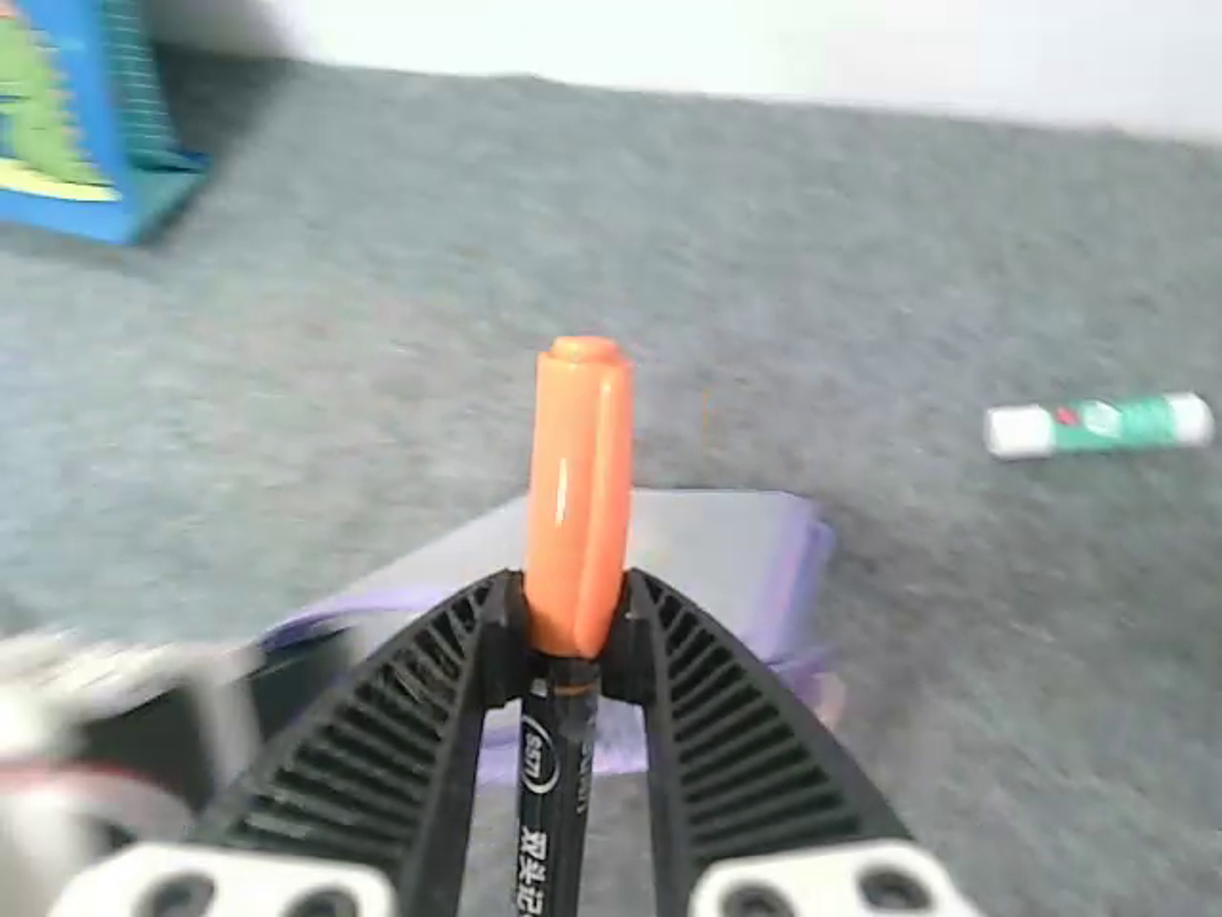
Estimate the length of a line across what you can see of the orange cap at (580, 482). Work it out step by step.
Actual span ≈ 4.6 cm
Edges: (569, 658), (590, 336)
Span in pixels = √((590 - 569)² + (658 - 336)²) = 323 px
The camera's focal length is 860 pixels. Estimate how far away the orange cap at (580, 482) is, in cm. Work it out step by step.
Depth = focal length · actual span / span in pixels = 860 · 4.6 / 323 = 12.2 cm
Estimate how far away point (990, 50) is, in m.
0.421
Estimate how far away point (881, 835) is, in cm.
8.0
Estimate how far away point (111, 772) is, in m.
0.139
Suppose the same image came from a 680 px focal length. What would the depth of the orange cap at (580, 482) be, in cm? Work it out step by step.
Depth = focal length · actual span / span in pixels = 680 · 4.6 / 323 = 9.7 cm
